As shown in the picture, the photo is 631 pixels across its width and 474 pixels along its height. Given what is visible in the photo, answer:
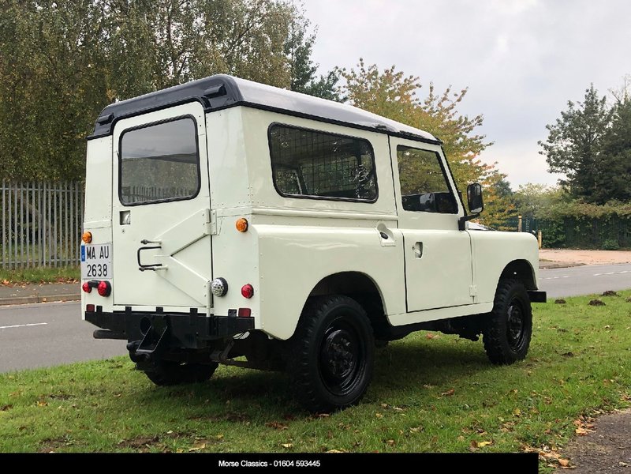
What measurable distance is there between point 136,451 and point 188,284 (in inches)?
49.0

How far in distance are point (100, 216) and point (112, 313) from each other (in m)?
0.84

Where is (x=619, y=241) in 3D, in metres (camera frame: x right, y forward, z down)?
(20.48, 43.41, 0.29)

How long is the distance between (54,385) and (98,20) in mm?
15524

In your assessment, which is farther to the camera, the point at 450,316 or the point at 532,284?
the point at 532,284

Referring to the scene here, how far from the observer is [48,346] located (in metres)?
8.45

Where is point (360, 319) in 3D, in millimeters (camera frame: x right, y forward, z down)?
(362, 5148, 658)

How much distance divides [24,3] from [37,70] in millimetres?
2027

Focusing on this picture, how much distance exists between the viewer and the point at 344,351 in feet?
16.6

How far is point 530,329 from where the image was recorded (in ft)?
23.9

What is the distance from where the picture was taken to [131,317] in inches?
203

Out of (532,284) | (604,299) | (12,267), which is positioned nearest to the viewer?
(532,284)

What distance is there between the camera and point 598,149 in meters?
47.2

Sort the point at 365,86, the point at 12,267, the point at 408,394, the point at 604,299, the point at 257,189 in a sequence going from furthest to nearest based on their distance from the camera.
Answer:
the point at 365,86, the point at 12,267, the point at 604,299, the point at 408,394, the point at 257,189

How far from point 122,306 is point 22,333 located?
517cm

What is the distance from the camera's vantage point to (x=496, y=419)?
4711 millimetres

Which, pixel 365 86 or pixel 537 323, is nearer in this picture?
pixel 537 323

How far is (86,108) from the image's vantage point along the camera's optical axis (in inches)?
738

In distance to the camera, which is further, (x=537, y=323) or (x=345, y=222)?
(x=537, y=323)

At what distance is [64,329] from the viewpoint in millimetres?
9977

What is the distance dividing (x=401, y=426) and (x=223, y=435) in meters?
1.23

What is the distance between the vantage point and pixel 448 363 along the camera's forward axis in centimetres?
698

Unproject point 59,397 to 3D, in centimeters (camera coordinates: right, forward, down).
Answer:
(-223, 561, 140)
